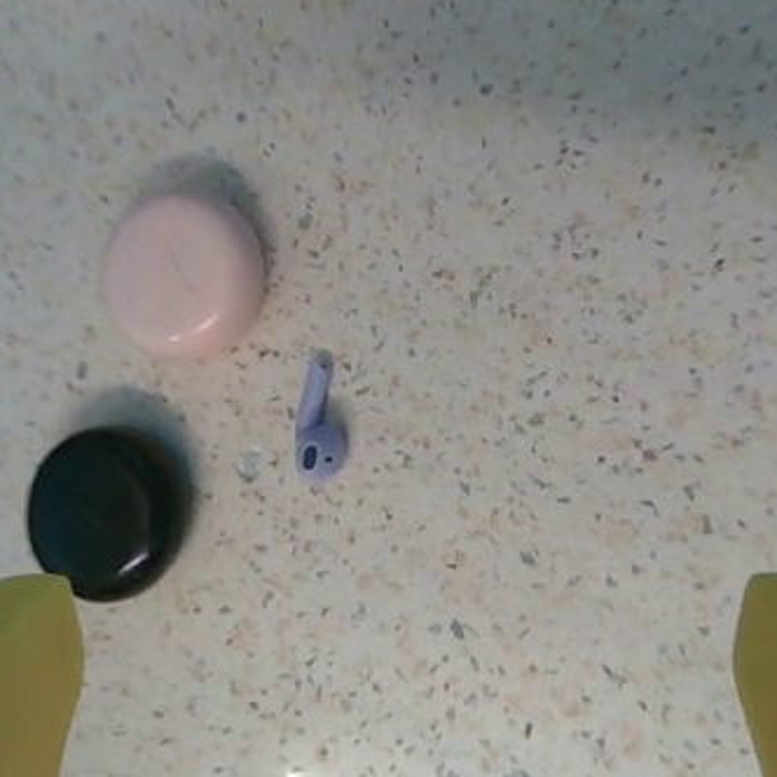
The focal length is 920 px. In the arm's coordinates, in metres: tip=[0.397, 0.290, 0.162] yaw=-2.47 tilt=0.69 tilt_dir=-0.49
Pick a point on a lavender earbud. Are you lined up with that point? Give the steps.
Lavender earbud: at (319, 436)
Going straight down, the gripper lands at: (583, 506)
Error right in the picture ≈ -0.068 m
Error up in the picture ≈ 0.018 m
Picture right, in the arm's axes = (cos(yaw), sin(yaw)) = (cos(-2.47), sin(-2.47)) = (-0.783, -0.622)
Picture up, in the arm's axes = (-sin(yaw), cos(yaw)) = (0.622, -0.783)
Move = error right × picture right + error up × picture up = -0.068 × (-0.783, -0.622) + 0.018 × (0.622, -0.783) = (0.064, 0.028) m
Goal = tip + move = (0.397, 0.290) + (0.064, 0.028) = (0.461, 0.318) m
Length of the move = √(0.064² + 0.028²) = 0.070 m
Lined up (within 0.02 m)? 0.070 ≥ 0.02, so no
